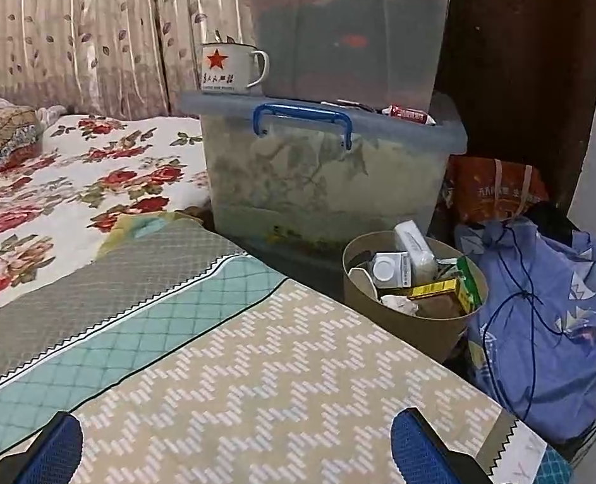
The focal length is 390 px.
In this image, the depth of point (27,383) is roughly 28cm.
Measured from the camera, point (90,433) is 25cm away.
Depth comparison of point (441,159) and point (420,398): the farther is point (441,159).
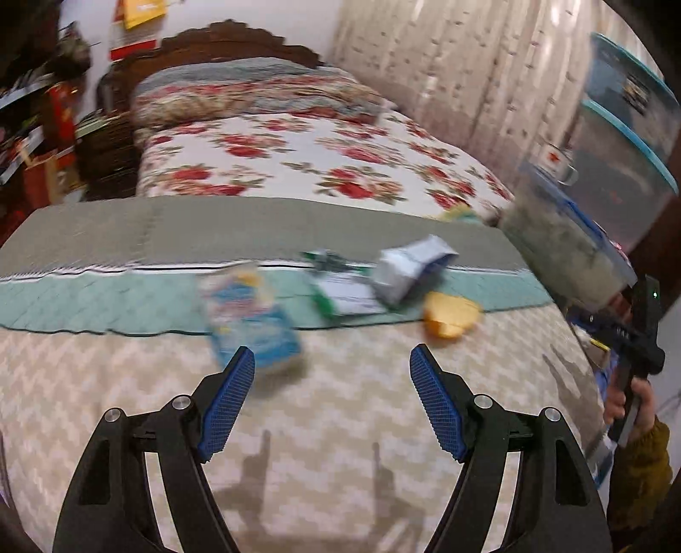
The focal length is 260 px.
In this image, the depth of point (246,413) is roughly 17cm.
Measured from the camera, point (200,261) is 26cm away.
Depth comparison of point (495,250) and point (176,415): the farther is point (495,250).
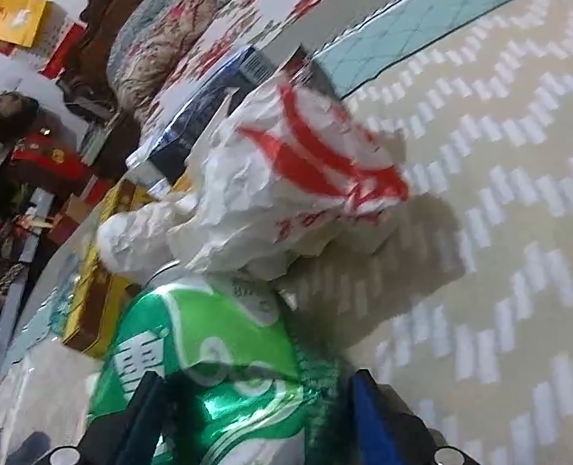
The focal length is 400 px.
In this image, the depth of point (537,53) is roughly 14cm.
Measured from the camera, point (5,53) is 177cm away.
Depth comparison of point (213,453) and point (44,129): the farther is point (44,129).
